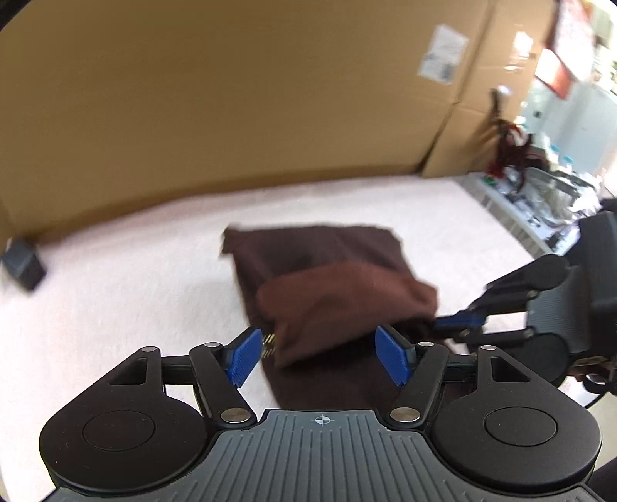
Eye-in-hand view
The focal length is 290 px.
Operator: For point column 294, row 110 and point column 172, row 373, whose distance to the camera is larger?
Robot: point column 294, row 110
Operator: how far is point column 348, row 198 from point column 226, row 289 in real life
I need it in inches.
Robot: 9
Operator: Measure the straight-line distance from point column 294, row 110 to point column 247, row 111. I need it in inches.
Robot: 2
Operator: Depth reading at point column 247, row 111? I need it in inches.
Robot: 11
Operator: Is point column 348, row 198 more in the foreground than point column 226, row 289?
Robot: no
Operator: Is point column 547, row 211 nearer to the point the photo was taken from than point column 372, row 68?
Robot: no
